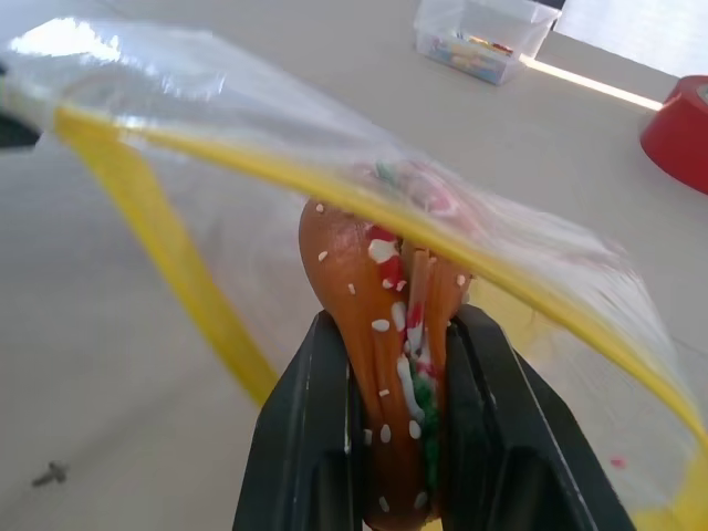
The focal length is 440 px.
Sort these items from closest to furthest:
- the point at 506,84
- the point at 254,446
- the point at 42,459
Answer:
the point at 254,446 < the point at 42,459 < the point at 506,84

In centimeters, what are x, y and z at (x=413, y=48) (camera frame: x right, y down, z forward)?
(6.2, -20.8, 41.1)

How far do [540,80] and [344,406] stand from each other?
0.430 m

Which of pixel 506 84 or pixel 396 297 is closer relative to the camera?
pixel 396 297

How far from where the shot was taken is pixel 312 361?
66mm

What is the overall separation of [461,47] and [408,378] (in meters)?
0.392

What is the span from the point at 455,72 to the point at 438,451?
386 mm

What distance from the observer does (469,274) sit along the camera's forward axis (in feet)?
0.240

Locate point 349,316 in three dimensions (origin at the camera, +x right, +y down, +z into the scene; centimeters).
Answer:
(0.0, 0.8, 6.8)

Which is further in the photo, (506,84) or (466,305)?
(506,84)

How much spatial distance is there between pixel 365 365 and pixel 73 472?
11.8 centimetres

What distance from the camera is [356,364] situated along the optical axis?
6.5cm

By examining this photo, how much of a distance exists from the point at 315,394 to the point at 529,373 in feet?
0.107

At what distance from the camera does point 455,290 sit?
0.233 ft

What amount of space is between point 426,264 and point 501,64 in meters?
0.366

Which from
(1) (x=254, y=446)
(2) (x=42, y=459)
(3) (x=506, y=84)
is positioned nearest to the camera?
(1) (x=254, y=446)

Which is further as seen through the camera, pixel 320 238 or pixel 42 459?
pixel 42 459

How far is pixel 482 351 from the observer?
6.7 cm

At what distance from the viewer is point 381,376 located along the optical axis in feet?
0.210

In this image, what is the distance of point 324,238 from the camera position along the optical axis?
0.251 ft

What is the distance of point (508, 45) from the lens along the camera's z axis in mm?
404

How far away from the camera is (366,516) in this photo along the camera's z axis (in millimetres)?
64

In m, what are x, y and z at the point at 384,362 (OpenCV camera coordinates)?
(0.005, 0.014, 0.065)
